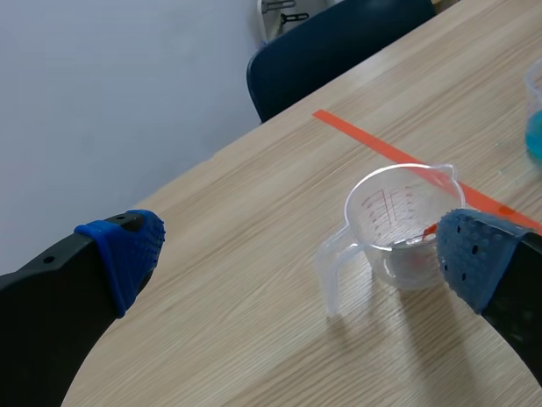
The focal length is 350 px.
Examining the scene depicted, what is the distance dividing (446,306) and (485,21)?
0.564 meters

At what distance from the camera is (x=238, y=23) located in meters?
1.946

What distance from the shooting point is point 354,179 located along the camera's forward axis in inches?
17.63

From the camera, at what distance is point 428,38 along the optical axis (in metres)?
0.640

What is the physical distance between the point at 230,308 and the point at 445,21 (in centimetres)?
66.7

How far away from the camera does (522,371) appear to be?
24.4 centimetres

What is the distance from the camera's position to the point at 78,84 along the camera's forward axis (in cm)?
80.9

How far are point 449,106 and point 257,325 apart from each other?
0.392 metres

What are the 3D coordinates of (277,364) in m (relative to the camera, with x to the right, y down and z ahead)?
(0.006, 0.149, 0.315)

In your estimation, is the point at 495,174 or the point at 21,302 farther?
the point at 495,174

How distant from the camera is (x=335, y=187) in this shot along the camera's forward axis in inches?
17.74

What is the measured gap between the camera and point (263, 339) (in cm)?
33.8

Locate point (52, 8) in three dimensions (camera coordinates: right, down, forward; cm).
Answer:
(-48.5, -43.3, 76.8)

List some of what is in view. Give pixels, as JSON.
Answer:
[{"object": "blue-liquid cup", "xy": [541, 124]}]

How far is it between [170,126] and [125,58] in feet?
0.766

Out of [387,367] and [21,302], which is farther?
[387,367]

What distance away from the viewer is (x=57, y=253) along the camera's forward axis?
0.078m

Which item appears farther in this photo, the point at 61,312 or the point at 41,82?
the point at 41,82
